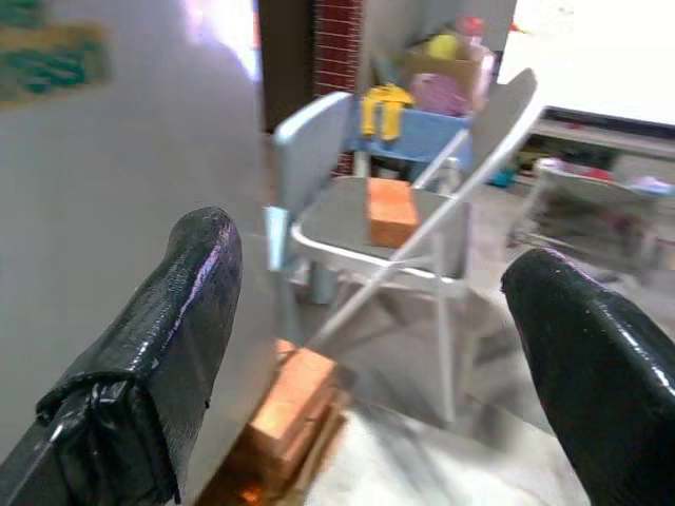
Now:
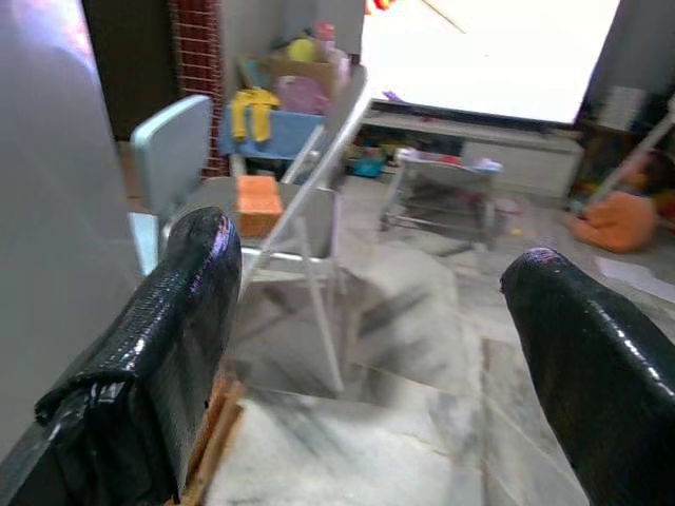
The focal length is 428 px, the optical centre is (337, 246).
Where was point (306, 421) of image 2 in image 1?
[410, 448]
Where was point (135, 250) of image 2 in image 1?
[267, 245]
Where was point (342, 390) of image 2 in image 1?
[452, 421]
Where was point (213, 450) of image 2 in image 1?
[314, 460]
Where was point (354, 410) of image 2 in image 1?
[465, 447]
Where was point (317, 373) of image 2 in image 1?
[427, 397]
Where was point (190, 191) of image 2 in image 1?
[319, 189]
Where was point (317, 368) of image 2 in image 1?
[427, 391]
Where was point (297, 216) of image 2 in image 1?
[436, 230]
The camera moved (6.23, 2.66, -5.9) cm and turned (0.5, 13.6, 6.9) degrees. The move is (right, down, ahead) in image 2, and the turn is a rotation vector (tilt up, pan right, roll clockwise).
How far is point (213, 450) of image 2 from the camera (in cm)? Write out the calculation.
Match in image 1: (314, 460)
Lens distortion: small
Without the rotation = (314, 460) rotated by (-0.5, -13.6, -6.9) degrees = (237, 480)
Shift in y = 480 − 450 = 30 px
Pixels from centre = 480 − 246 = 234 px
Depth = (focal length × move down − pixels from centre × move ahead) ÷ shift = (428 × 2.66 − 234 × (-5.9)) ÷ 30 = (1138.48 − (-1380.6)) ÷ 30 = 2519.08 ÷ 30 = 84.0 cm
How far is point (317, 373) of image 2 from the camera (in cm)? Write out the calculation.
Match in image 1: (427, 397)
Lens distortion: small
Without the rotation = (427, 397) rotated by (-0.5, -13.6, -6.9) degrees = (342, 392)
Shift in x = 342 − 317 = 25 px
Pixels from centre = 342 − 337 = 5 px
Depth = (focal length × move right − pixels from centre × move ahead) ÷ shift = (428 × 6.23 − 5 × (-5.9)) ÷ 25 = (2666.44 − (-29.5)) ÷ 25 = 2695.94 ÷ 25 = 107.8 cm
